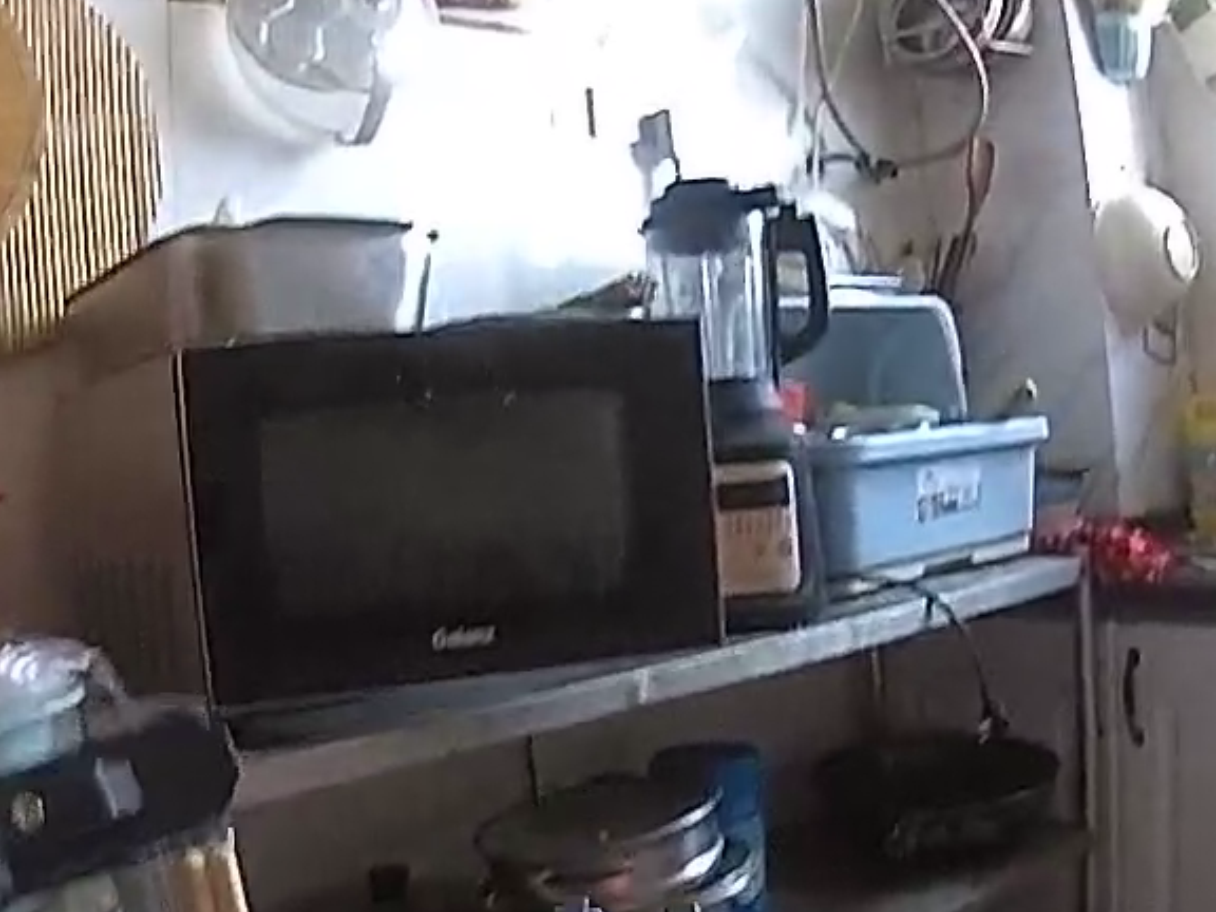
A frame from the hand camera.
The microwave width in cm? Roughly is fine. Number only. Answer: 25
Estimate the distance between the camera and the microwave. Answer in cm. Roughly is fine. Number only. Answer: 88
